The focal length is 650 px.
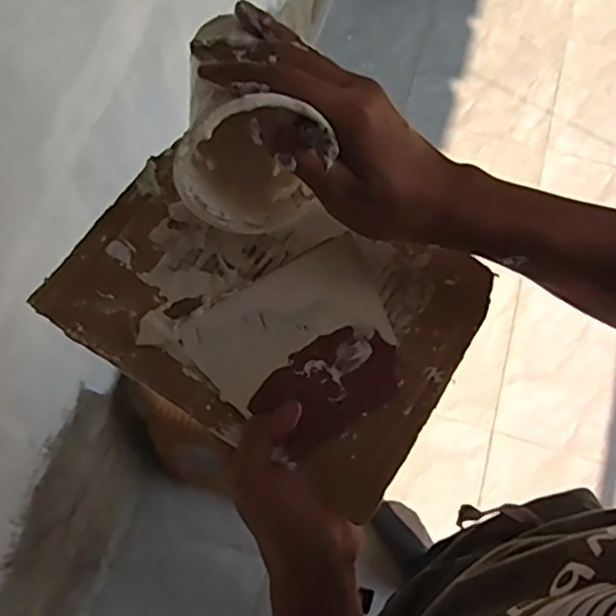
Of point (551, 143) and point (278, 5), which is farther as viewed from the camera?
point (551, 143)

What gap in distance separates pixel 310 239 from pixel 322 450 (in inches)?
5.20

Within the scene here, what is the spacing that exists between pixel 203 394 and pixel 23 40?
0.43 metres

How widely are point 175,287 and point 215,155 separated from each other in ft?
0.28

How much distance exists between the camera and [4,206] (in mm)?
662

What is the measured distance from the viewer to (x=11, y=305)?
0.71 meters

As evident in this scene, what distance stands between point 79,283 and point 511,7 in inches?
72.41

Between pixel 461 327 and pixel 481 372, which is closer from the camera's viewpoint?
pixel 461 327

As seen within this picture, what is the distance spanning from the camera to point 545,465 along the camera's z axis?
1.42 m

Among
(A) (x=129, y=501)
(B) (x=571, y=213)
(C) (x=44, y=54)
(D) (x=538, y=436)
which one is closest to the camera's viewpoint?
(B) (x=571, y=213)

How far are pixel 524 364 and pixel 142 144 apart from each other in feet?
3.30

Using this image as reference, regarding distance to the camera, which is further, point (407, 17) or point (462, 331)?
point (407, 17)

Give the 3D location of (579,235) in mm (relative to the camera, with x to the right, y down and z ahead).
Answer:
(155, -41, 373)

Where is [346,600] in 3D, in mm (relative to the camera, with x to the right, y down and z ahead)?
(22, 165, 369)

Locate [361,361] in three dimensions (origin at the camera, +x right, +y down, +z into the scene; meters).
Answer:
(0.032, 0.032, 0.398)

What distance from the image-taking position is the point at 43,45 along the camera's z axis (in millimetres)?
642

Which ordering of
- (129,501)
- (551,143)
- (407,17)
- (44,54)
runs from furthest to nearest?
(407,17)
(551,143)
(129,501)
(44,54)

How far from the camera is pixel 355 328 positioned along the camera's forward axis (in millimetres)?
403

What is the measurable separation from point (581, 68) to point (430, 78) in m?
0.41

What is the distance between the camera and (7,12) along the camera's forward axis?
577 mm

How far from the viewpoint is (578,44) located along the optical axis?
1.80 m

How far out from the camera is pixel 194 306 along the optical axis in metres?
0.40

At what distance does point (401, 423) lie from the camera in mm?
398
